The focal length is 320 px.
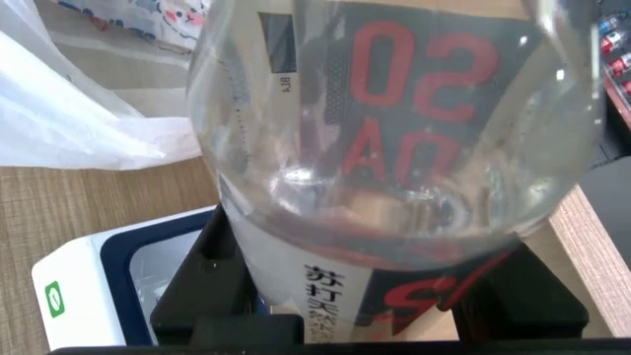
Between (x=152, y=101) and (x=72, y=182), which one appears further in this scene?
(x=152, y=101)

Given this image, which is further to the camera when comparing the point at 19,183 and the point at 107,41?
the point at 107,41

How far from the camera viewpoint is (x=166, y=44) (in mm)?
329

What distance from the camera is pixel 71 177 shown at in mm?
217

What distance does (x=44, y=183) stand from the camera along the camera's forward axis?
8.01 inches

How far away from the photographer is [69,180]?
215 mm

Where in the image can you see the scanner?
(89, 286)

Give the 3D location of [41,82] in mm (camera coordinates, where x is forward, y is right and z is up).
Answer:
(157, -134, 46)

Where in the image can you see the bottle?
[395,148]

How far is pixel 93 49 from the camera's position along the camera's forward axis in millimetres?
266

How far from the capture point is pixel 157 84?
0.995ft

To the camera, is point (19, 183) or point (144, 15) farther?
point (144, 15)

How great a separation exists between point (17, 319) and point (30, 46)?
0.466ft

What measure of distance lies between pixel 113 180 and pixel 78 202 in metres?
0.029

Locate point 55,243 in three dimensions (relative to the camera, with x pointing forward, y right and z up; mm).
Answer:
(197, -160, -41)

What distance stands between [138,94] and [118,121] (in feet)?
0.380

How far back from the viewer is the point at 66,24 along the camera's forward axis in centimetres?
25.4

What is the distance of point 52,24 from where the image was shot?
24.6 centimetres
